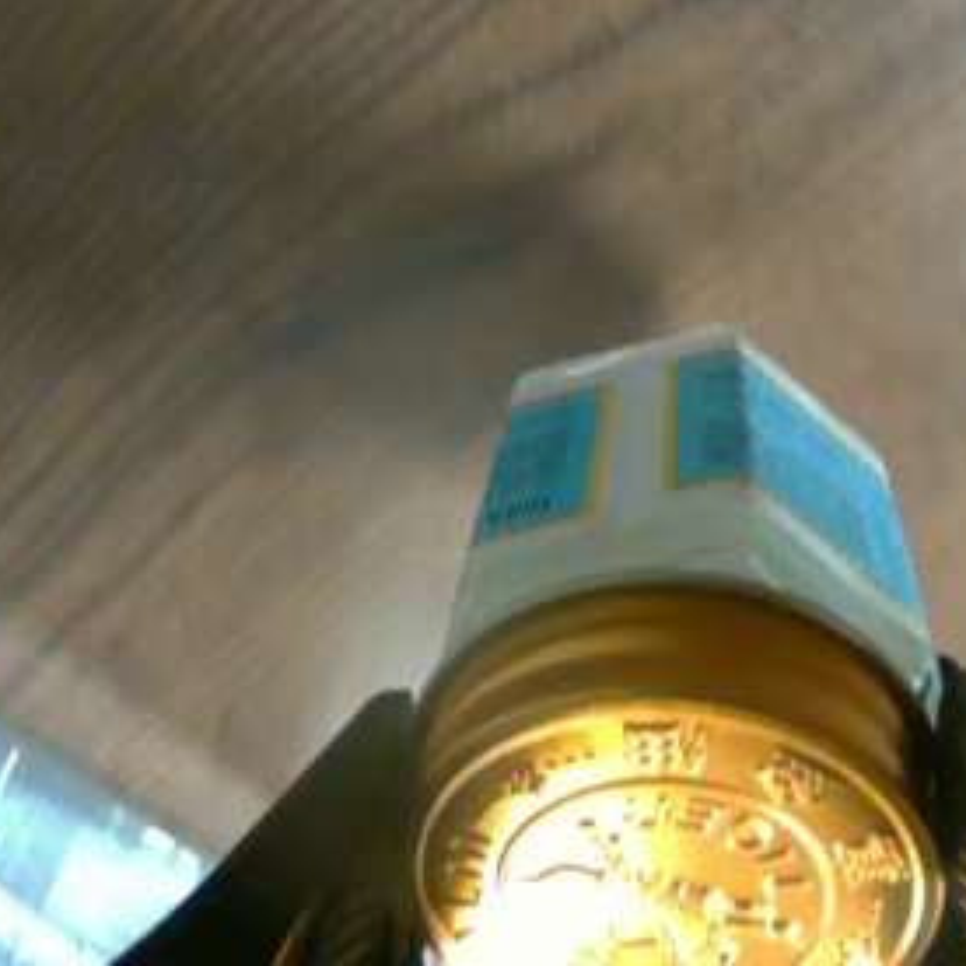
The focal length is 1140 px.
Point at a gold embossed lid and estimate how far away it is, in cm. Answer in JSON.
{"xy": [673, 743], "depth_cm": 7.2}
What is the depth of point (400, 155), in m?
0.13
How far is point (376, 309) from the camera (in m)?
0.14
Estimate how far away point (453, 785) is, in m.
0.07
